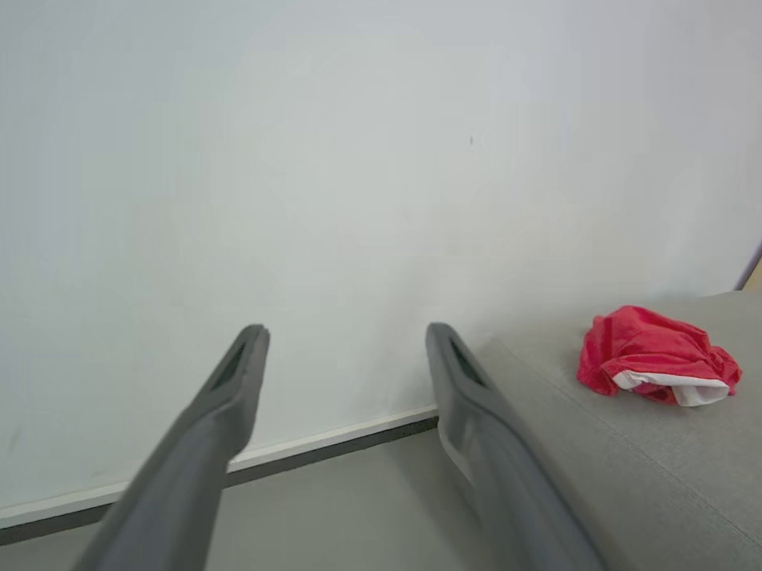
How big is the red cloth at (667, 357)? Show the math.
Actual size ≈ 20.1 cm
Opposite edges: (583, 345), (738, 367)
Size in the image = √((738 - 583)² + (367 - 345)²) = 157 px
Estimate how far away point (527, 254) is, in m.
0.73
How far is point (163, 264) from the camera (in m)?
0.46
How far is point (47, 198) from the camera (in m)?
0.38
